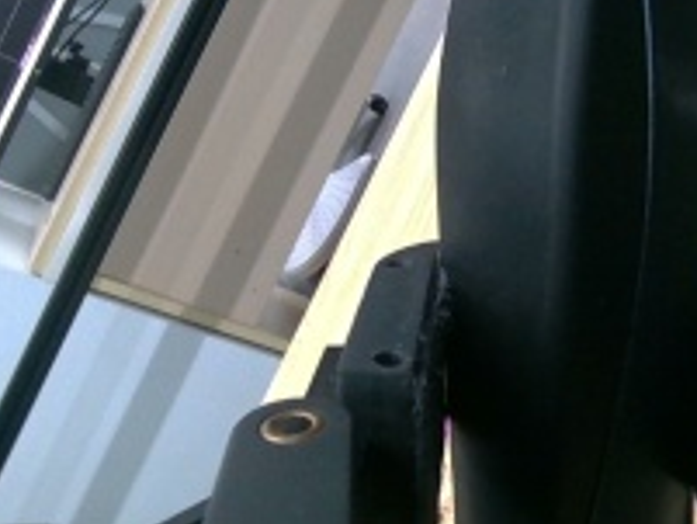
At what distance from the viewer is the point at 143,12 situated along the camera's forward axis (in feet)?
5.284

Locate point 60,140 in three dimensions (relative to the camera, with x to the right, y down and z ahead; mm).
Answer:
(-706, -305, 2030)

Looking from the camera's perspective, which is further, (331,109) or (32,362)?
(331,109)

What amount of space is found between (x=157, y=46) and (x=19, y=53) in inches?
24.71

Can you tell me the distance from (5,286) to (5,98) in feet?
1.766

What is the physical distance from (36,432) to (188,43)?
2.548ft

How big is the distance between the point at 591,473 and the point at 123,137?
1171mm

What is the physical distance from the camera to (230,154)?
4.975 ft

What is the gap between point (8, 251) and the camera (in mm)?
1477

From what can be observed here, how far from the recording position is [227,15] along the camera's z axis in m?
1.461

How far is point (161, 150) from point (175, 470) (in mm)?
622

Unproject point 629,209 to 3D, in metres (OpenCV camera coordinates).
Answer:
(0.025, -0.005, 0.064)

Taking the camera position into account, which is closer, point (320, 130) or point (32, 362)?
point (32, 362)

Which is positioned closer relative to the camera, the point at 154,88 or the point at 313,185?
the point at 154,88

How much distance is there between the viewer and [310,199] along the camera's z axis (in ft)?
5.225

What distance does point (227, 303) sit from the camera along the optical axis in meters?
1.571

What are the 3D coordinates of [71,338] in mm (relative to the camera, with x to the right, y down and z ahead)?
(-483, 136, 1442)

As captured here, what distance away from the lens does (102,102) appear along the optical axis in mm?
1569

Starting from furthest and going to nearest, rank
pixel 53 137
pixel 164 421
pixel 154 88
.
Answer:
pixel 53 137 → pixel 164 421 → pixel 154 88

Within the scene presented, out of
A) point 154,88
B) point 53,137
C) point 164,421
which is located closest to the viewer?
point 154,88

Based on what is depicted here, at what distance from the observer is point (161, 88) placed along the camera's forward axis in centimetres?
113.5

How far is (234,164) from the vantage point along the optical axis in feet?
4.994

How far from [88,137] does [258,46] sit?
0.367 metres
